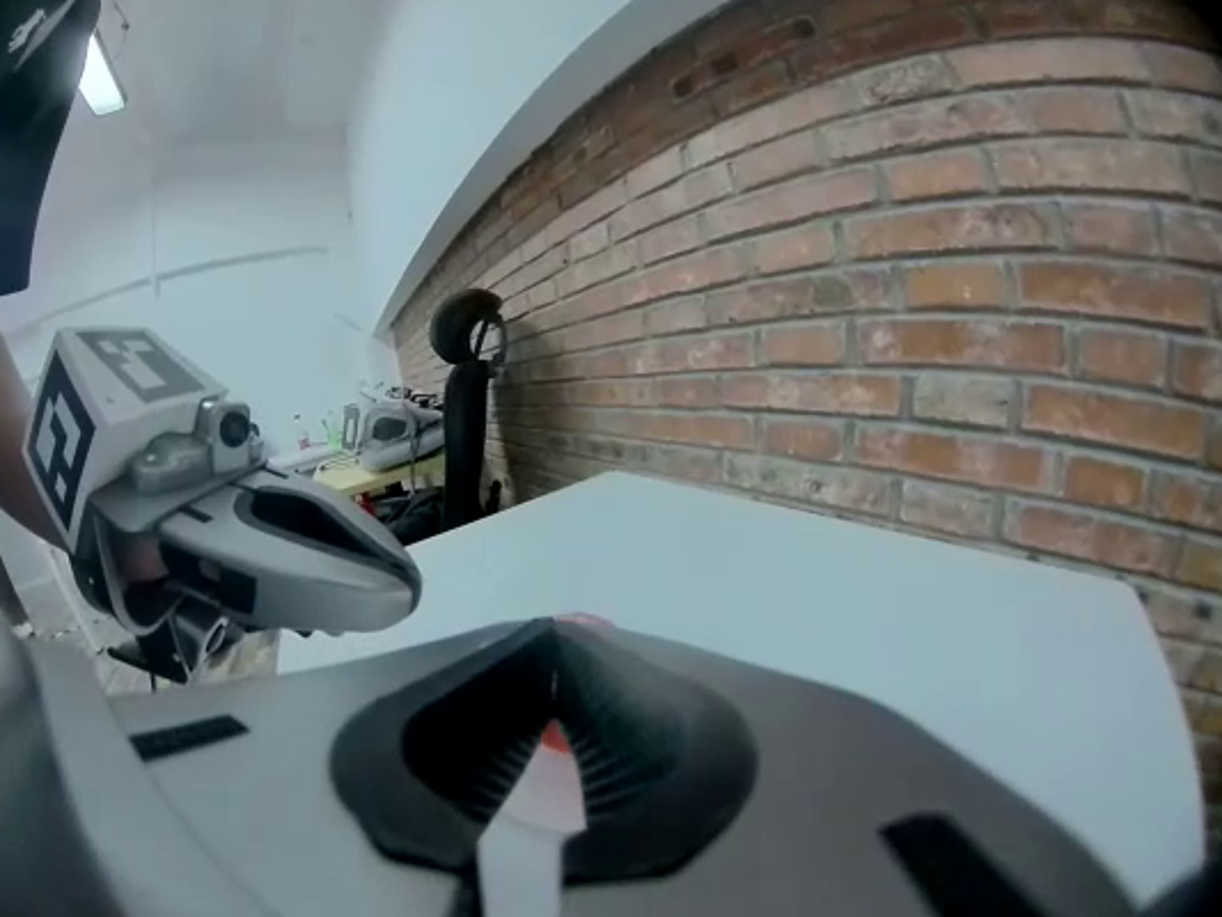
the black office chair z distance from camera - 715 mm
